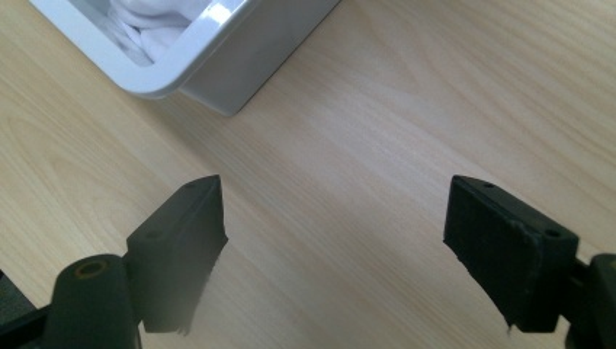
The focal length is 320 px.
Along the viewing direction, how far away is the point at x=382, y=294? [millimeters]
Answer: 170 millimeters
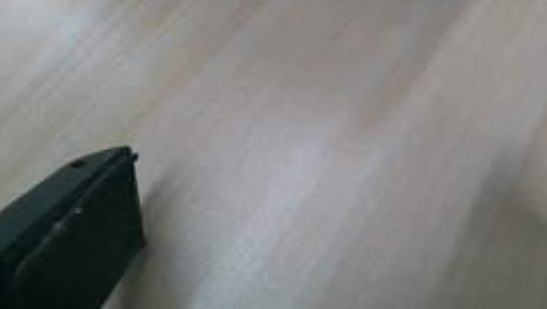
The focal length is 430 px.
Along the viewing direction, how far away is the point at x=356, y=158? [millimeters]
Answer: 104 millimeters
